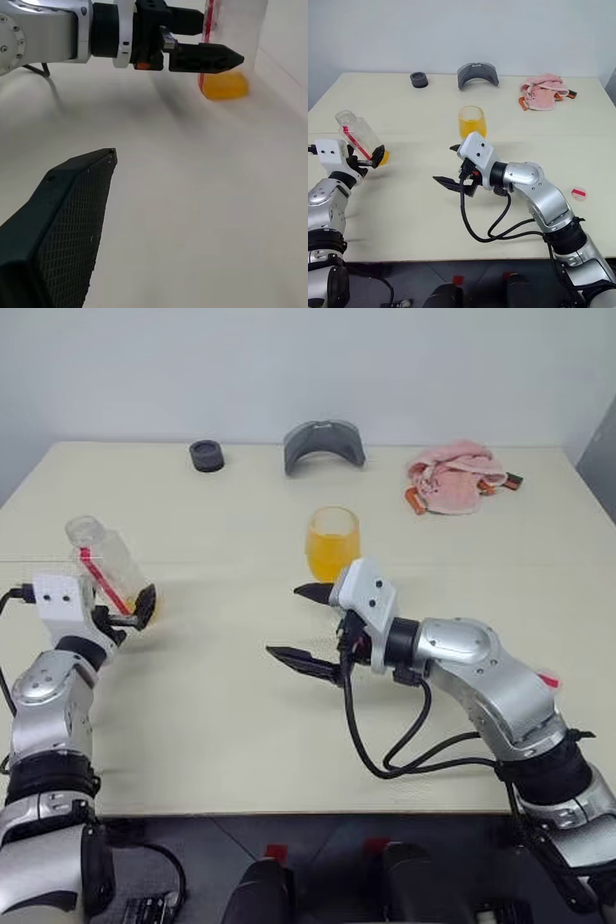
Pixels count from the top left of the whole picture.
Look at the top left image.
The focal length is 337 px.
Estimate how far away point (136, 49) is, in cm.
31.6
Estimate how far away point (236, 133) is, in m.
0.337
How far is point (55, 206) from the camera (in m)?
0.066
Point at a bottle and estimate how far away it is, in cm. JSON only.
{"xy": [235, 16], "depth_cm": 34.1}
